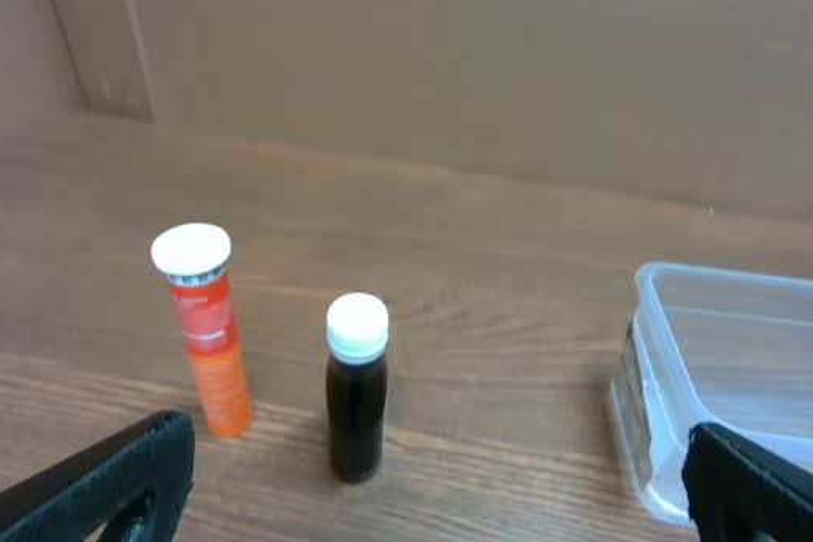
1. Hey, how wide's the dark bottle at (357, 314), in cm? A rough figure will do.
roughly 3 cm
2. How far into the scene is the container at (790, 358), counting from the camera, in cm? A rough figure will do.
roughly 37 cm
3. What is the distance between the container at (790, 358) and the orange redoxon tube at (190, 249), measured point to point, in cm? A rough figure will do.
roughly 40 cm
